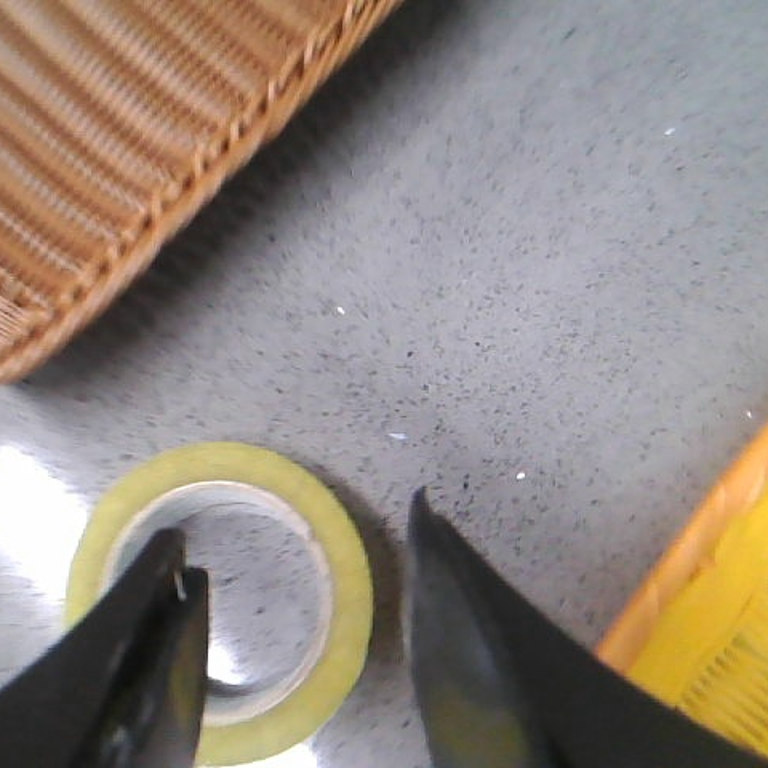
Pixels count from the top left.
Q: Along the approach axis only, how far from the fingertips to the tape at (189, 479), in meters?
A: 0.156 m
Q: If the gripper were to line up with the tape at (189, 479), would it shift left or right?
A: left
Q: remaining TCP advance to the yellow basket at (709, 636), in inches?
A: 5.2 in
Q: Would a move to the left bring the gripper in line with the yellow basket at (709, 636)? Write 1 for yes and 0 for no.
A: 0
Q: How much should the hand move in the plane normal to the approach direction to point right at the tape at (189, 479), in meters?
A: left 0.039 m and down 0.069 m
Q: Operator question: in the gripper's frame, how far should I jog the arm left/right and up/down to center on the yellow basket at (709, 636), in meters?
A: right 0.145 m and down 0.117 m
